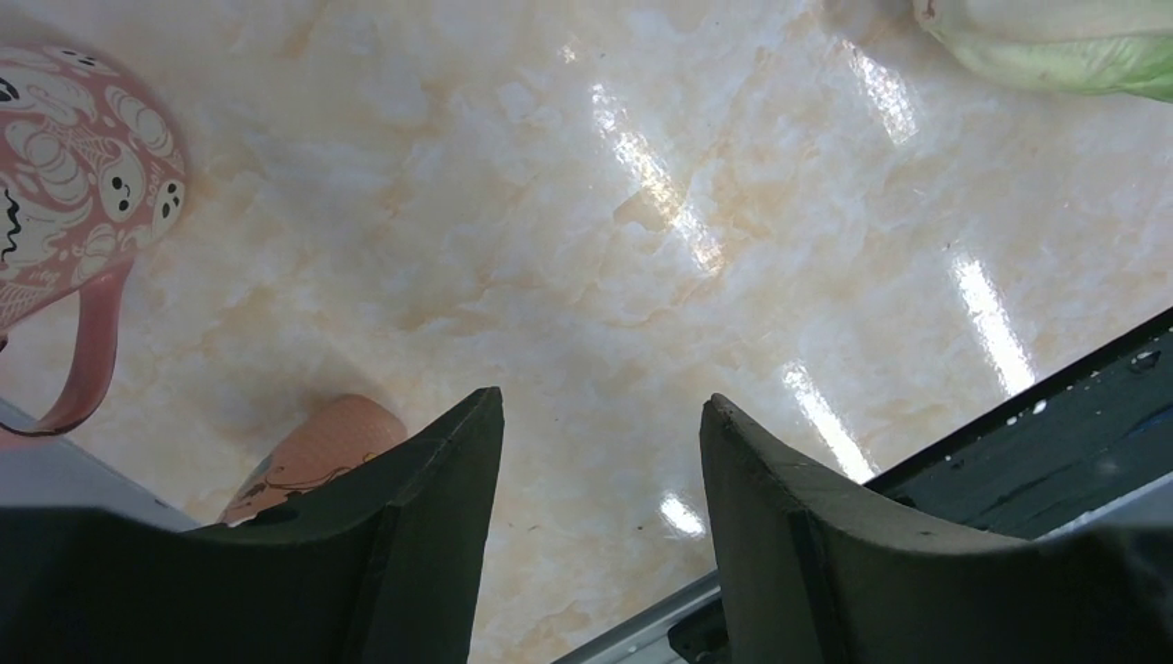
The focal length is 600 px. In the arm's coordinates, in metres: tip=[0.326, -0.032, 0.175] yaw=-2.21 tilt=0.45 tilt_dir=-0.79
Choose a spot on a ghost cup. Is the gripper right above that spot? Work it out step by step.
Ghost cup: pixel (75, 166)
Going straight down, the gripper lands at: (574, 237)
Offset right in the picture ≈ -0.166 m
Offset up in the picture ≈ 0.049 m
Picture right, in the arm's axes = (cos(yaw), sin(yaw)) = (cos(-2.21), sin(-2.21)) = (-0.597, -0.803)
Picture up, in the arm's axes = (-sin(yaw), cos(yaw)) = (0.803, -0.597)
Move = offset right · picture right + offset up · picture up = -0.166 · (-0.597, -0.803) + 0.049 · (0.803, -0.597) = (0.138, 0.104) m
New position = tip + move = (0.326, -0.032) + (0.138, 0.104) = (0.464, 0.072) m
Length of the move = √(0.138² + 0.104²) = 0.173 m
Lined up (within 0.02 m)? 0.173 ≥ 0.02, so no
